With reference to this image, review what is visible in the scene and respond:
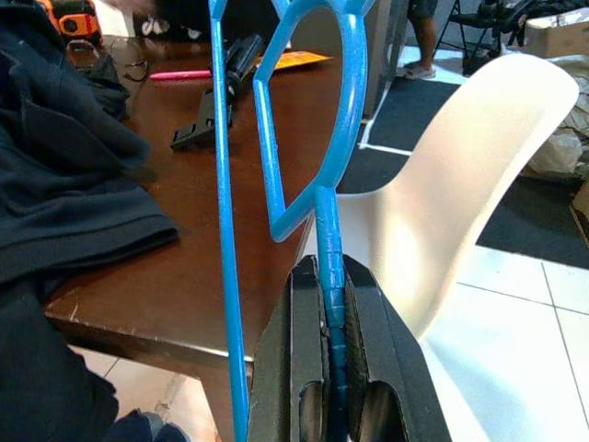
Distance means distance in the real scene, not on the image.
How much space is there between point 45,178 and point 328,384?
0.986 ft

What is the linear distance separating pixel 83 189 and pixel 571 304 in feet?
4.318

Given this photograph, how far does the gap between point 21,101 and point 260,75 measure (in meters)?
0.225

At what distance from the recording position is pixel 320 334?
7.3cm

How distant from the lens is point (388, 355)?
0.069 meters

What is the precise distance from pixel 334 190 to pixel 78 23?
34.15 inches

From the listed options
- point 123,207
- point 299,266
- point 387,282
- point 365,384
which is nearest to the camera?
point 365,384

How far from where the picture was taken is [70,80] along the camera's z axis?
35.8 cm

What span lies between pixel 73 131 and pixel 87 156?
2.2 centimetres

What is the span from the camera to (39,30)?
0.373 meters

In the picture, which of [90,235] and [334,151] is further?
[90,235]

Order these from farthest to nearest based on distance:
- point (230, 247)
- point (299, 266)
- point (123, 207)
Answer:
point (123, 207) → point (230, 247) → point (299, 266)

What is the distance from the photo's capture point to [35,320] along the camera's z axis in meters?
0.229

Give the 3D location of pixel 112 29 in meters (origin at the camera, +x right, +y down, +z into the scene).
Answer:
(-0.408, -0.423, 0.838)

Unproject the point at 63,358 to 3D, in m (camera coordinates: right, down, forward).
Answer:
(-0.148, 0.090, 0.240)

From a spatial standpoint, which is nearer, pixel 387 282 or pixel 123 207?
pixel 123 207

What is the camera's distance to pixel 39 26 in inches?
14.64

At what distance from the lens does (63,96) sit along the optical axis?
13.37 inches

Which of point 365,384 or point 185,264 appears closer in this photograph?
point 365,384

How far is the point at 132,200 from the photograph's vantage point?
304 mm

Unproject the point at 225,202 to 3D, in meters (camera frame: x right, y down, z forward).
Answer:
(-0.028, -0.006, 0.153)

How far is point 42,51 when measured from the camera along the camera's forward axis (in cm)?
36.9

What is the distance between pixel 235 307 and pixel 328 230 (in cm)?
5.7
